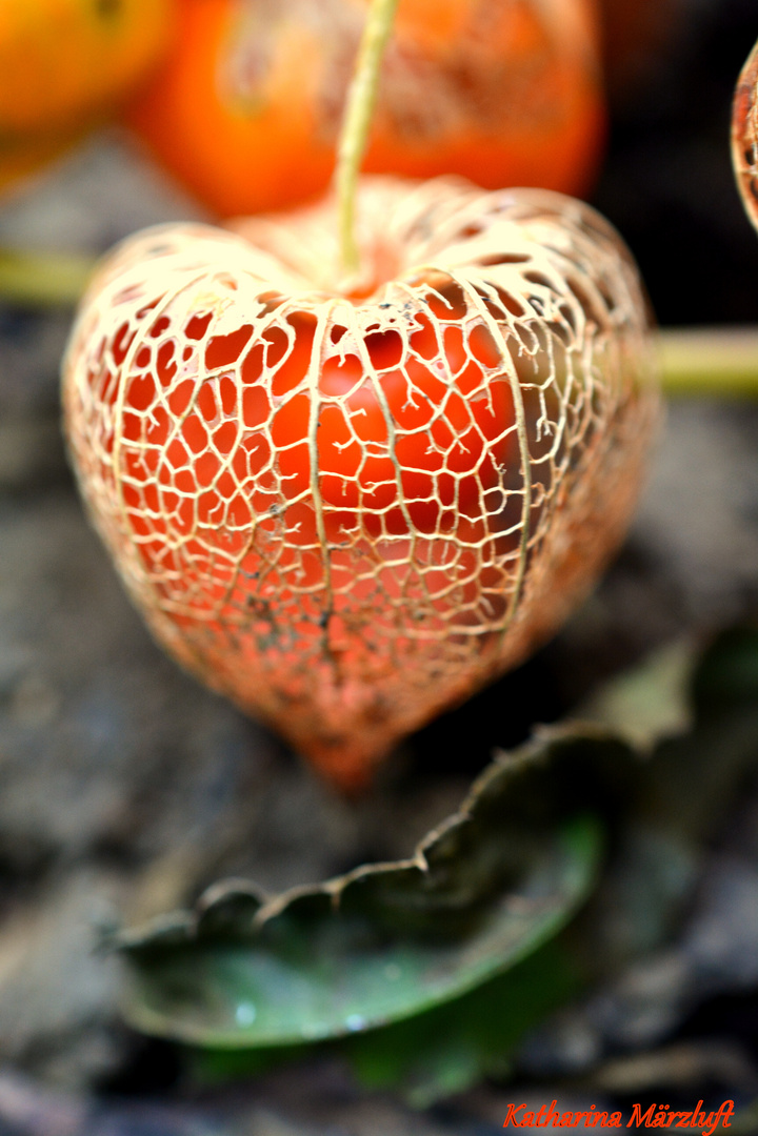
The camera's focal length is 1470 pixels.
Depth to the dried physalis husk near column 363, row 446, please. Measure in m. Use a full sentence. The depth of the dried physalis husk near column 363, row 446 is 0.11m.
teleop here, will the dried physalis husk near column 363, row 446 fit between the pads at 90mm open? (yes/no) yes
